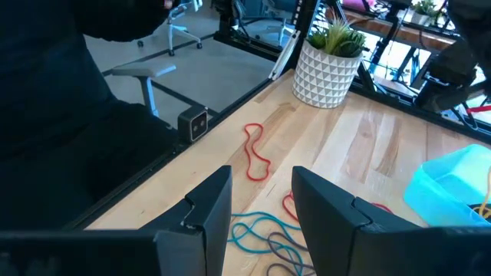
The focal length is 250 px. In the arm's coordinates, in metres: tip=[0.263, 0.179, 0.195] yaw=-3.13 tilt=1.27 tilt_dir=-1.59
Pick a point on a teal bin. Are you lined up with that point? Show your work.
Teal bin: at (432, 195)
Spot straight below the gripper: below the image
Gap right in the image ≈ 0.274 m
Gap up in the image ≈ 0.149 m
Image right, in the arm's axes = (cos(yaw), sin(yaw)) = (cos(-3.13), sin(-3.13)) = (-1.000, -0.012)
Image up, in the arm's axes = (-sin(yaw), cos(yaw)) = (0.012, -1.000)
Move = gap right * image right + gap up * image up = 0.274 * (-1.000, -0.012) + 0.149 * (0.012, -1.000) = (-0.272, -0.152) m
Target = tip + move = (0.263, 0.179) + (-0.272, -0.152) = (-0.009, 0.027) m
Length of the move = sqrt((-0.272)^2 + (-0.152)^2) = 0.312 m
Lined up (within 0.02 m)? 0.312 >= 0.02, so no
